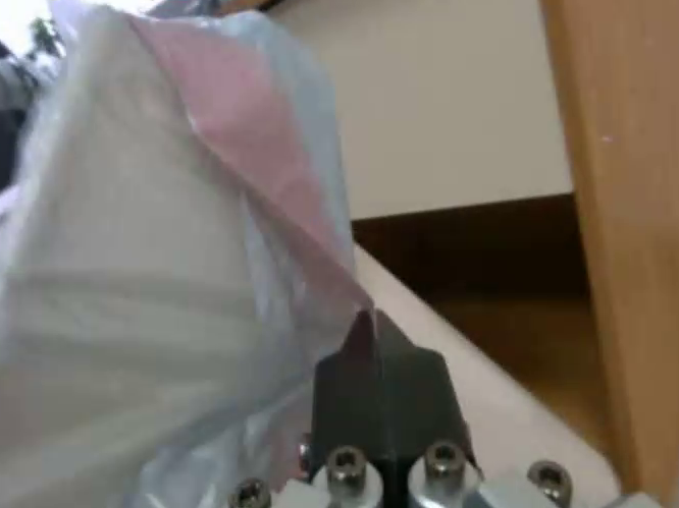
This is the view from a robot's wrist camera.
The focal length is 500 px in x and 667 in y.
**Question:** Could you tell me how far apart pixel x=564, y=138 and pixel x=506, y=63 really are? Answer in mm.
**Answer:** 48

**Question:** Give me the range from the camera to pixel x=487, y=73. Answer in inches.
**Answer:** 11.8

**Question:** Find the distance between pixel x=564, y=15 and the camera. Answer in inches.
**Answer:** 10.7

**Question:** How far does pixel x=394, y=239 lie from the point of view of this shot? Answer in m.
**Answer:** 0.752

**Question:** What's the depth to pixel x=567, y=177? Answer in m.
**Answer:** 0.303

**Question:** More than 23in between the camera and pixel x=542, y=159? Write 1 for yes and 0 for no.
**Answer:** 0

